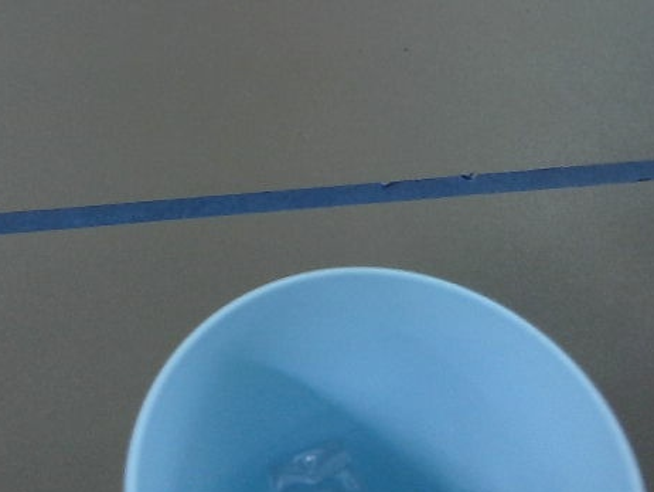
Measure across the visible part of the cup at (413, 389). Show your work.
Actual span ≈ 9.1 cm
Edge pixels: (150, 389), (596, 389)
Span in the image = 596 - 150 = 446 px
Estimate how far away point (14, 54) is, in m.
0.305
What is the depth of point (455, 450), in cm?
16.1
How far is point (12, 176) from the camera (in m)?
0.256
